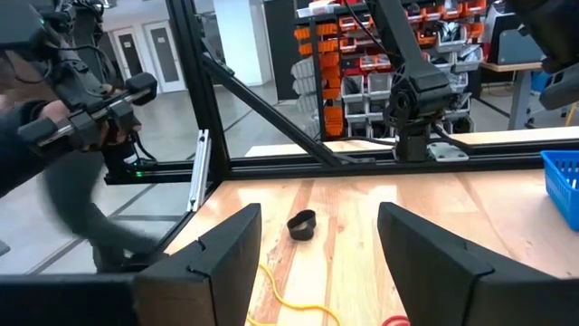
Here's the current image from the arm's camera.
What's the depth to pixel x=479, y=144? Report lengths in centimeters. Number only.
53.3
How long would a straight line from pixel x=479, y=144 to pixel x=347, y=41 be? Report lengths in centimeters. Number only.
179.7
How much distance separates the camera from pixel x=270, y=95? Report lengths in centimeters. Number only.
474.9
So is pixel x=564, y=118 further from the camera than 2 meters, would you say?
Yes.
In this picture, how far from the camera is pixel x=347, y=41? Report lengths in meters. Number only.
2.113
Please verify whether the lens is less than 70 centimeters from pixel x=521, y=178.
Yes.
